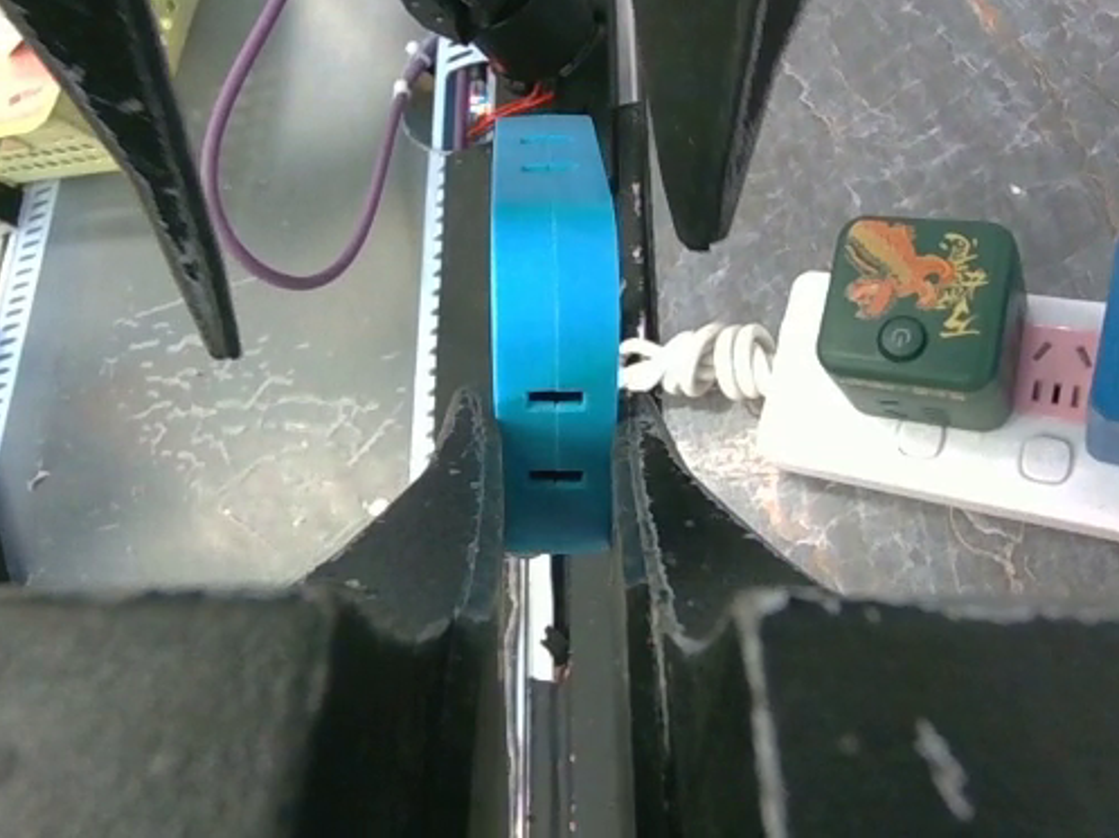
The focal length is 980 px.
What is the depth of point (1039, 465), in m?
0.33
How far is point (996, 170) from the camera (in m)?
0.41
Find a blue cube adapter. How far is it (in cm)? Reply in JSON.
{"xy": [552, 208], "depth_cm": 12.9}
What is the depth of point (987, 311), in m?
0.30
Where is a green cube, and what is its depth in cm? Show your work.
Position in the image: (917, 343)
Endpoints: (826, 306), (1018, 331)
Size in the image = sqrt((1018 - 826)^2 + (331 - 306)^2) = 194 px
Actual size: about 5.9 cm
Depth = focal length * actual size / size in the image = 980 * 5.9 / 194 = 29.8 cm
